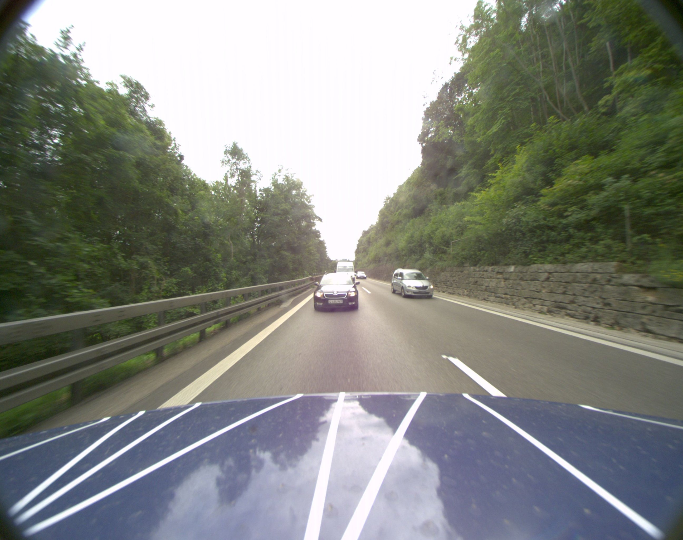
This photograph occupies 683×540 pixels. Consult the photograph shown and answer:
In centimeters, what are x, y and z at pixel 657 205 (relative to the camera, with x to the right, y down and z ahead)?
(768, -164, 584)

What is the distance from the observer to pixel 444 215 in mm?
20544

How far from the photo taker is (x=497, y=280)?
1055 centimetres

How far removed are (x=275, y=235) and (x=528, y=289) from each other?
23.3 meters

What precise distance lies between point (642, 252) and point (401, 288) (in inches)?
376

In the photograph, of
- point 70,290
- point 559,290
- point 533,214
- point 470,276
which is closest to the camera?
point 70,290

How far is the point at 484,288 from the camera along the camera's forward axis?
449 inches

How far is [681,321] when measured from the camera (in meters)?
4.72

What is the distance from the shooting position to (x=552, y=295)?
7.69 metres

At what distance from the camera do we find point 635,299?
219 inches

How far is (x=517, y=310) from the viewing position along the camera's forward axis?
8.93 meters

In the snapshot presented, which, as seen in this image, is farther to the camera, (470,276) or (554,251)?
(470,276)

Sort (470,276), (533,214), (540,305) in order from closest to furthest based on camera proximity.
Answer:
(540,305) → (533,214) → (470,276)

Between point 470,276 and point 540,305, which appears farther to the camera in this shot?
point 470,276

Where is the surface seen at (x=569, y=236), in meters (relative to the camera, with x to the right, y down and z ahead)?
(7.55, -1.19, 8.00)

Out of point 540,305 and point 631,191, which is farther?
point 540,305

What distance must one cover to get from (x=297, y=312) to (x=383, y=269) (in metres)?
32.5

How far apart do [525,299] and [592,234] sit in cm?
277

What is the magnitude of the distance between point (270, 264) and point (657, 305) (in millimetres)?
27173

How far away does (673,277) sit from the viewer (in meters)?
4.90

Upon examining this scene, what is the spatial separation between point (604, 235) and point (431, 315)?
5.28 meters

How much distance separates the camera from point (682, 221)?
540cm

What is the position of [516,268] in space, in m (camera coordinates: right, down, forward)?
(7.00, -0.16, 9.67)
